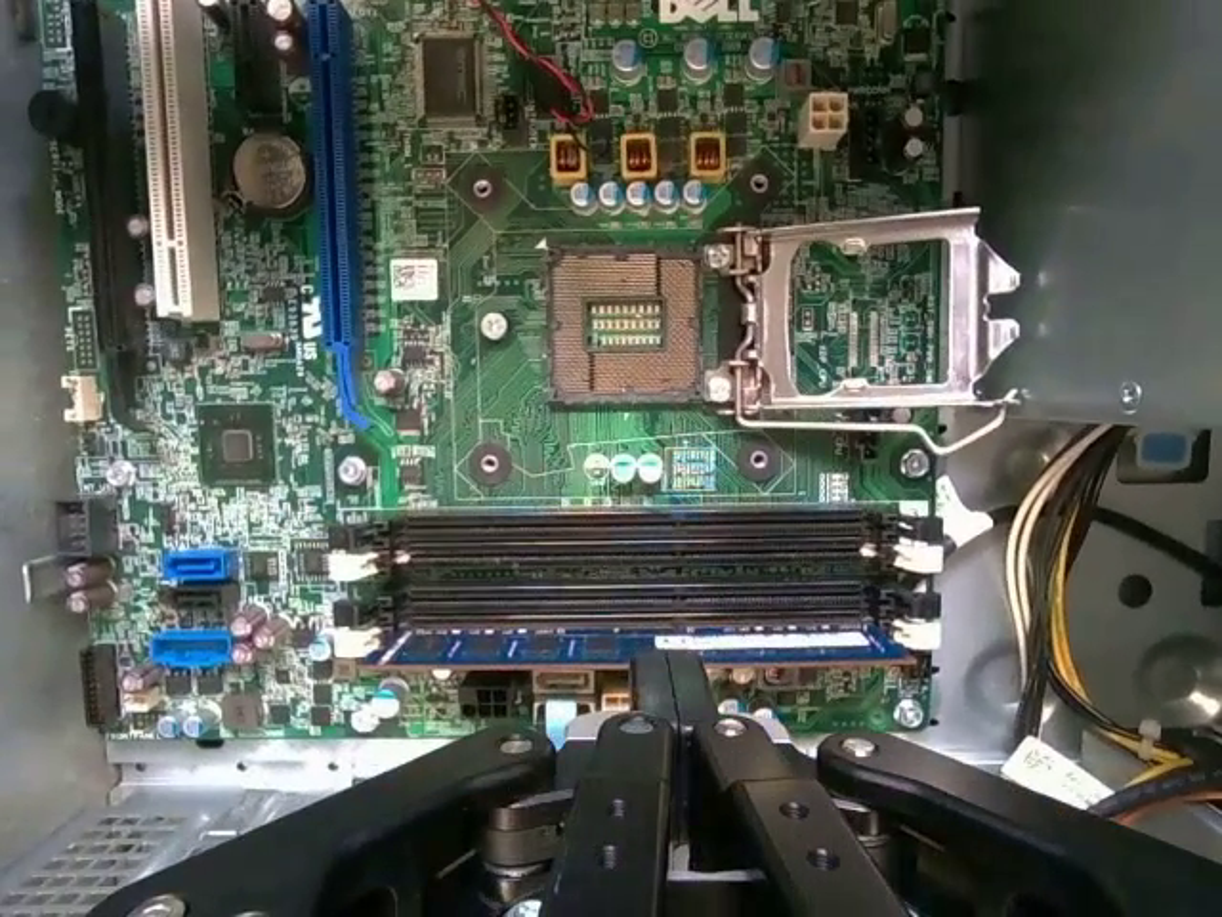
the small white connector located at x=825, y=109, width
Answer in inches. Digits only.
0.5

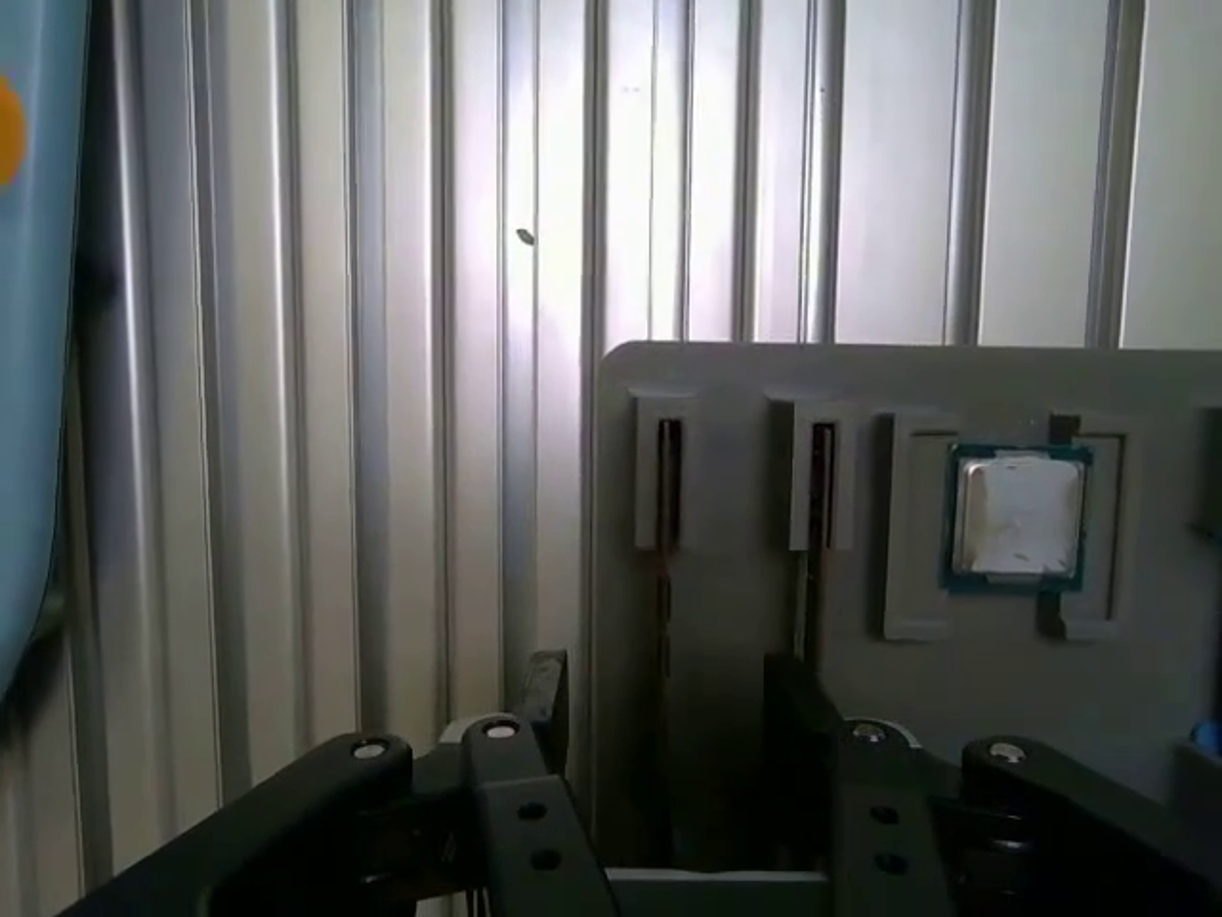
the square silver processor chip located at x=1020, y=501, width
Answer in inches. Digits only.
1.3

